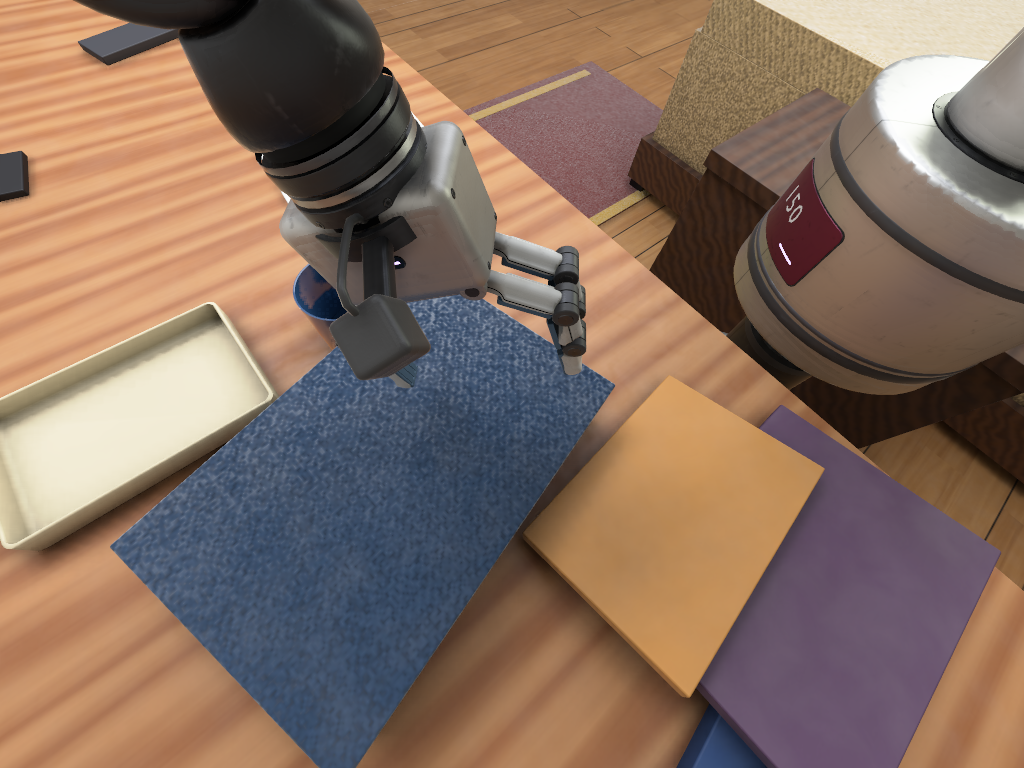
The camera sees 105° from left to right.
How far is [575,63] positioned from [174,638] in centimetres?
284.6

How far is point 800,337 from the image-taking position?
544 mm

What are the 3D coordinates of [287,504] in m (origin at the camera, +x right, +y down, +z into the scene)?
(-0.180, 0.097, 0.319)

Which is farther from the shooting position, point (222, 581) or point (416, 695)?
point (416, 695)

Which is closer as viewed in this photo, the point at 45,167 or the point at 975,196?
the point at 975,196

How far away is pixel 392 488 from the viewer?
1.085 feet

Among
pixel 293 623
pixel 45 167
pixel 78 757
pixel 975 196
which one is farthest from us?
pixel 45 167

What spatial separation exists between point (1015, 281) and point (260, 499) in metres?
0.701

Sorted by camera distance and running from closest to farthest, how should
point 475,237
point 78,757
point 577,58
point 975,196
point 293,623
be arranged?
point 475,237
point 293,623
point 78,757
point 975,196
point 577,58

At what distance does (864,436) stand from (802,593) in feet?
3.006

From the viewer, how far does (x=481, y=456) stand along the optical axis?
0.349m

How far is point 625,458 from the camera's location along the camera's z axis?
42.4cm

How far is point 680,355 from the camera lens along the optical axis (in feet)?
1.710

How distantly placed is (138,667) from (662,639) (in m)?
0.442

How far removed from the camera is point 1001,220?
13.73 inches

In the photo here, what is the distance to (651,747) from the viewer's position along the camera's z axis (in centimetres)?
34.1

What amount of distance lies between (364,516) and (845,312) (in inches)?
22.97

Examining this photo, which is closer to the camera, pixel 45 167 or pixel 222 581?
pixel 222 581

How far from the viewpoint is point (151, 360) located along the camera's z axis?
0.454 metres

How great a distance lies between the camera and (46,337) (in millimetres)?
460

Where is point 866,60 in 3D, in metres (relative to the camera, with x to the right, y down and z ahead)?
(0.927, -0.846, 1.039)

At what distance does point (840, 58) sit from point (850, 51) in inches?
0.91

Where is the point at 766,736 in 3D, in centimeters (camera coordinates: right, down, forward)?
(19.8, 27.4, 30.9)
